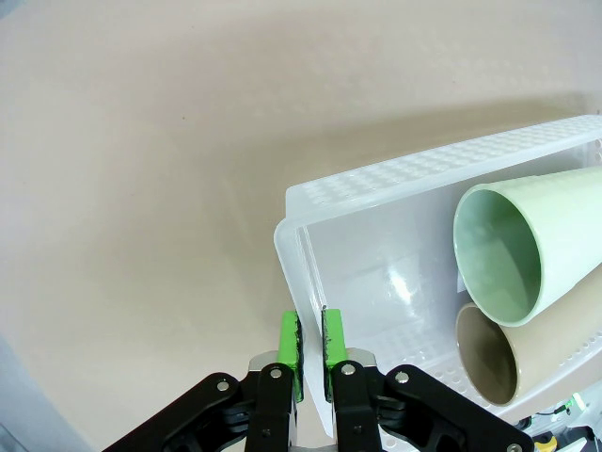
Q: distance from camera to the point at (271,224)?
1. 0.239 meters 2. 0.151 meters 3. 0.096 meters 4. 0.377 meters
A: 1
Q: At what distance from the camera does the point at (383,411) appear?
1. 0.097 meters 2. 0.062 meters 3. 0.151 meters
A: 1
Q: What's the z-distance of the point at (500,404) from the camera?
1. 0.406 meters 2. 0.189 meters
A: 2
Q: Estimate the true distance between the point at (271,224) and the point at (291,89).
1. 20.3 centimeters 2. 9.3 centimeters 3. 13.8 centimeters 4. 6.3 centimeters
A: 2
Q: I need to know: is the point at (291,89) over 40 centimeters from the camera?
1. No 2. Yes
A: 1
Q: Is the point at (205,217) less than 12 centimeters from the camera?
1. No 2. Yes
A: 1
